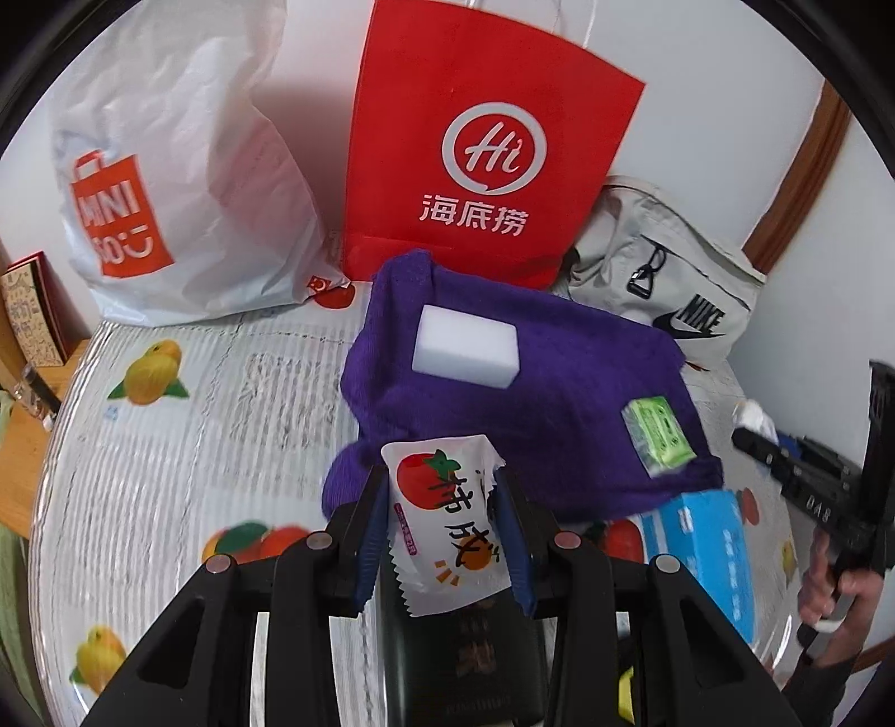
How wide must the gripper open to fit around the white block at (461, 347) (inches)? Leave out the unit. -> 2.1
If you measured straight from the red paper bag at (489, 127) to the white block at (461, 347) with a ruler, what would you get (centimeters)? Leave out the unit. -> 17.7
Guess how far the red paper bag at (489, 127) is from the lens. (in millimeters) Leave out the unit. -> 204
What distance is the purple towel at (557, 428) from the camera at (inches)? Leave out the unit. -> 10.7
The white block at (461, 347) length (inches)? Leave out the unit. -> 3.2
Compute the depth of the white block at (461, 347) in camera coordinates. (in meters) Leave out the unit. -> 0.257
